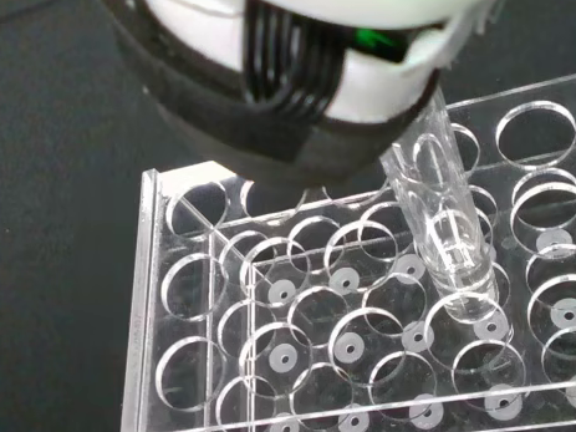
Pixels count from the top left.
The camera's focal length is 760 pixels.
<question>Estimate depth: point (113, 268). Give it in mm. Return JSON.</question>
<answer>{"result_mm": 318}</answer>
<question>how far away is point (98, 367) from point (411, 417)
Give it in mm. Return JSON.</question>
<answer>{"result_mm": 127}</answer>
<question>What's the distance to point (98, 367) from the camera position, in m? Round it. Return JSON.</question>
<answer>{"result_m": 0.30}</answer>
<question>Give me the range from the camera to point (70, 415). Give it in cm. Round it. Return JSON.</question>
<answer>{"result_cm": 29}</answer>
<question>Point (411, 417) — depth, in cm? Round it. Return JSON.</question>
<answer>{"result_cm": 24}</answer>
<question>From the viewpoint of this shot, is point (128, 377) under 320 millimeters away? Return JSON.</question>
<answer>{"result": true}</answer>
